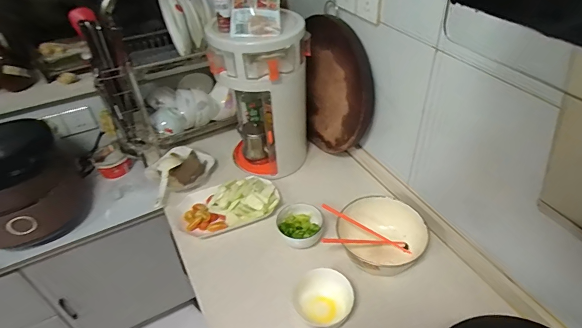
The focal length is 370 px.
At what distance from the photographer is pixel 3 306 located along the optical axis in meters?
1.046

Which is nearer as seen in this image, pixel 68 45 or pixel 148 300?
pixel 68 45

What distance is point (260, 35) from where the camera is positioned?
84.7cm

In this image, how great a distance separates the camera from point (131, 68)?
0.964 metres

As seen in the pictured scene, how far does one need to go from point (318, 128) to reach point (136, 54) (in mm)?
590

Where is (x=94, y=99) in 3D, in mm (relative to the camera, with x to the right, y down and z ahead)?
(-613, -203, 1192)

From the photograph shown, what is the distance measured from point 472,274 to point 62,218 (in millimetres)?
1001

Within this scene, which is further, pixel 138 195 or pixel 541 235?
pixel 138 195

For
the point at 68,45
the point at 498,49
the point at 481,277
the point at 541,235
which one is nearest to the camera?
the point at 498,49

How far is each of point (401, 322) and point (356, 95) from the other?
0.567 meters

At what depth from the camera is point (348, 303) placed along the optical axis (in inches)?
29.53

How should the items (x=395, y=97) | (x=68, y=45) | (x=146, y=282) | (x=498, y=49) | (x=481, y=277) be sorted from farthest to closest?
(x=146, y=282), (x=68, y=45), (x=395, y=97), (x=481, y=277), (x=498, y=49)

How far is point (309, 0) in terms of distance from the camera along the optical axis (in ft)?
3.465

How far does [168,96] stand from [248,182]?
45.4 centimetres

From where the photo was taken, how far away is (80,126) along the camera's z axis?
3.982 ft

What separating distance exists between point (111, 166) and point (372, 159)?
78.8 centimetres

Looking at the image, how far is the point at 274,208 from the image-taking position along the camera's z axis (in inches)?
37.88

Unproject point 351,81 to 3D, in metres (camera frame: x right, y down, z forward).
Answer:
(0.158, -0.215, 0.961)

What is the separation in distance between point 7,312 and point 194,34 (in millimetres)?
919

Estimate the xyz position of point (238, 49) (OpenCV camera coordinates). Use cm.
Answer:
(-11.6, -25.6, 83.5)

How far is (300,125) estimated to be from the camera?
1083mm

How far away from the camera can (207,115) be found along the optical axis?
114.8 cm

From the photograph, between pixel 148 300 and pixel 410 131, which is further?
pixel 148 300
